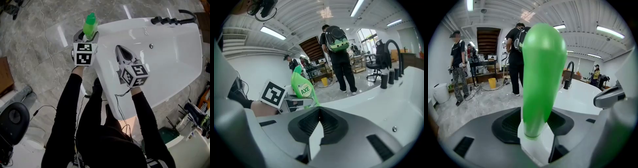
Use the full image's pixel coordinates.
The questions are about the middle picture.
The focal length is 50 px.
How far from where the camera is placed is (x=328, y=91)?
1.450 m

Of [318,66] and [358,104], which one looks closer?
[358,104]

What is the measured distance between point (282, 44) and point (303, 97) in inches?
140.11

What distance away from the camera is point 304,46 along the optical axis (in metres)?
2.865

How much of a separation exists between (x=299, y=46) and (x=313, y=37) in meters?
1.141

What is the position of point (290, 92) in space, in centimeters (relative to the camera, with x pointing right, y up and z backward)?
(-141.3, -48.3, -220.3)

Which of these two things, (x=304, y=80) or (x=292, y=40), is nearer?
(x=304, y=80)

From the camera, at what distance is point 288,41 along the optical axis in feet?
6.556

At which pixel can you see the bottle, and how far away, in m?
(301,87), 0.200 m

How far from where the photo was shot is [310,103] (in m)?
0.203

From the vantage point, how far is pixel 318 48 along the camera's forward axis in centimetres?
323.9

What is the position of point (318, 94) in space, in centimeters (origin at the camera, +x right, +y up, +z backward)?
(-4.1, -38.1, -152.4)

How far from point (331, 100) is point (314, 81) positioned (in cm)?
183.6

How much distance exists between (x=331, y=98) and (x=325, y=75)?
5.295 feet

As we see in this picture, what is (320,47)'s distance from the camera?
3189 millimetres

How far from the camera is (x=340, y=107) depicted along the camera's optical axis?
8.59 inches

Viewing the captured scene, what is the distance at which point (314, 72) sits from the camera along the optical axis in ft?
9.297
